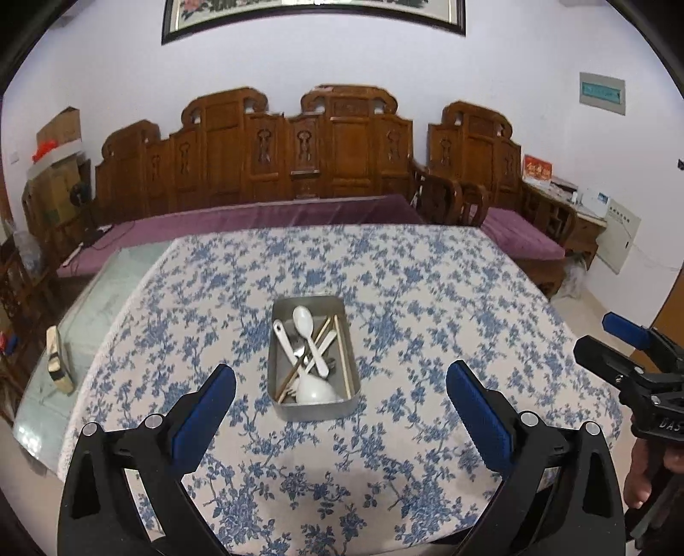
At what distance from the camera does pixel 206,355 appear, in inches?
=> 16.2 inches
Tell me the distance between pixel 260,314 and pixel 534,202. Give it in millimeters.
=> 1679 millimeters
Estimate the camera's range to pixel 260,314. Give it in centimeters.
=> 49.8 centimeters
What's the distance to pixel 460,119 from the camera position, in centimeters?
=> 122.1 centimeters
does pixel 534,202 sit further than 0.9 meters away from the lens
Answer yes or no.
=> yes
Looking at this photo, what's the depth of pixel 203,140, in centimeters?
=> 115.7 centimeters
